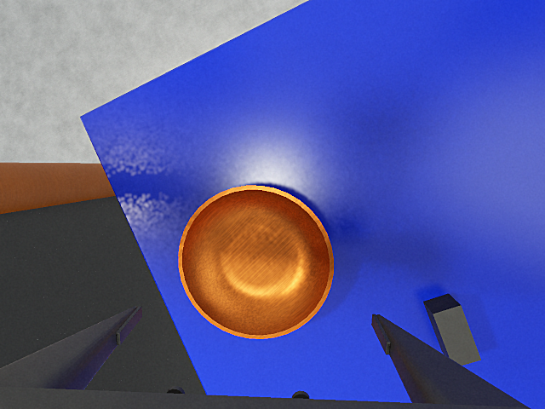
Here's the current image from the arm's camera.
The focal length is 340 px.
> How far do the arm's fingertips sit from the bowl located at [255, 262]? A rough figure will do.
About 11 centimeters from the bowl located at [255, 262].
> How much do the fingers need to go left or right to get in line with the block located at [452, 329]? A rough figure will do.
13 centimeters to the right.
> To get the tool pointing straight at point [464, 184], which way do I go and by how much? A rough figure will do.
Slide 14 centimeters to the right and 5 centimeters up.
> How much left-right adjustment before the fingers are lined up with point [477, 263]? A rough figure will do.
Approximately 16 centimeters to the right.
